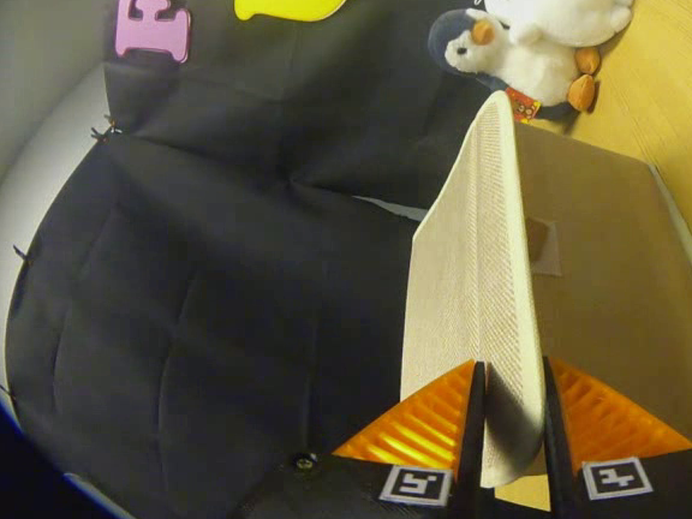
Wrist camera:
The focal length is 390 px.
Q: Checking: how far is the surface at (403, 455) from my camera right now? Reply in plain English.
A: It's 9.4 cm away.
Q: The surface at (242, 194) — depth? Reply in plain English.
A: 108.4 cm, roughly.
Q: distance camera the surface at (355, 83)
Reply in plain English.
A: About 83.6 cm.
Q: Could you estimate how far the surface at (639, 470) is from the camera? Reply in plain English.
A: Depth: 5.6 cm.
